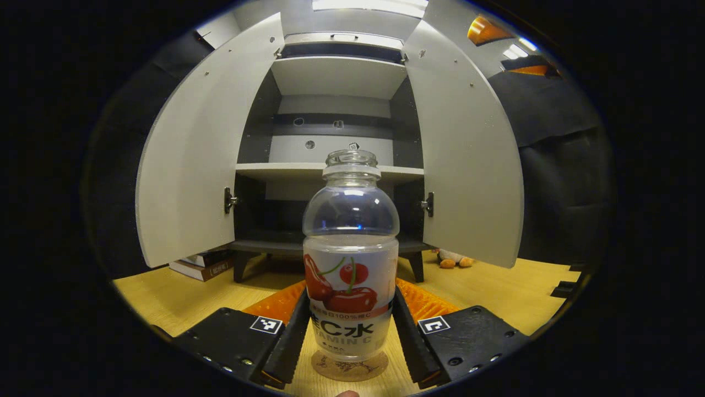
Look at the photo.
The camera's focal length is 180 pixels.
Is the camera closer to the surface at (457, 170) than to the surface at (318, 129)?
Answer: Yes.
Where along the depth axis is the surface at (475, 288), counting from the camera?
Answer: About 11.9 inches from the camera.
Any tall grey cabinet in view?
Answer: Yes.
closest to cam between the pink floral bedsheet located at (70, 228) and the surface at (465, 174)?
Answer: I can't spot any pink floral bedsheet.
